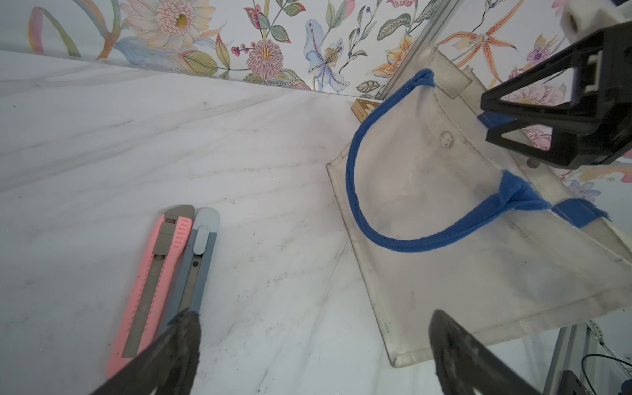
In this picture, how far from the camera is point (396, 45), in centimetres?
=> 69.6 centimetres from the camera.
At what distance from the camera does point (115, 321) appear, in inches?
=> About 8.0 inches.
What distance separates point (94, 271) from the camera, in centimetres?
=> Looks like 21.8 centimetres.
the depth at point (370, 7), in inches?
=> 22.3 inches from the camera.
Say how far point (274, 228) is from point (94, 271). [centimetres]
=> Just about 18.5 centimetres.
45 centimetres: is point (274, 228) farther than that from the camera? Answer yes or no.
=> no
